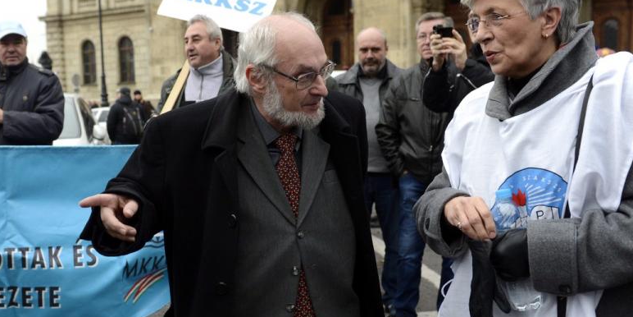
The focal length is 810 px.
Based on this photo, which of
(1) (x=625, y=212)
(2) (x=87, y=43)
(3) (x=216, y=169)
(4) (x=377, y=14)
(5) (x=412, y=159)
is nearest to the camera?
(1) (x=625, y=212)

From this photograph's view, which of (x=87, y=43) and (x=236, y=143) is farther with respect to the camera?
(x=87, y=43)

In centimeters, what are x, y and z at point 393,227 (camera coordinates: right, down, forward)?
(57, 51, 604)

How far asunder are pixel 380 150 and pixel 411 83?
531mm

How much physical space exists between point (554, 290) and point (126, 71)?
44001 millimetres

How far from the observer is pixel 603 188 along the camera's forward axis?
2071 millimetres

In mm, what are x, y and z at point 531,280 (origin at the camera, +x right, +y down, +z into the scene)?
(545, 310, 2089)

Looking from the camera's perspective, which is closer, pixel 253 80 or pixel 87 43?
pixel 253 80

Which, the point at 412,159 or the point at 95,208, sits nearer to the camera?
the point at 95,208

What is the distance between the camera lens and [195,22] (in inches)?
214

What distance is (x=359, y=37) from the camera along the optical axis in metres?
6.26

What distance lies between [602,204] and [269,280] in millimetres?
980

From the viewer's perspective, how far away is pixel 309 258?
2514 mm

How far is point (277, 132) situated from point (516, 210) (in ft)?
2.69

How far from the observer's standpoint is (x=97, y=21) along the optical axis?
148 ft

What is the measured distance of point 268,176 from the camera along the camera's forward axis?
253 centimetres

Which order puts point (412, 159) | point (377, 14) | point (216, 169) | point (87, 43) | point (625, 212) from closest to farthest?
point (625, 212) < point (216, 169) < point (412, 159) < point (377, 14) < point (87, 43)

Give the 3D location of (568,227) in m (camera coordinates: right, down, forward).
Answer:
(0.62, 0.17, 2.05)

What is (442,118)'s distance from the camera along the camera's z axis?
578 cm

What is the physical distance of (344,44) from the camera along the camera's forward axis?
108 feet

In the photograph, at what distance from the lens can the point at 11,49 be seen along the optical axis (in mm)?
5418

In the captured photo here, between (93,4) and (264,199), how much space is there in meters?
45.6

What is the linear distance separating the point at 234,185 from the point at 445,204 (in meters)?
0.64
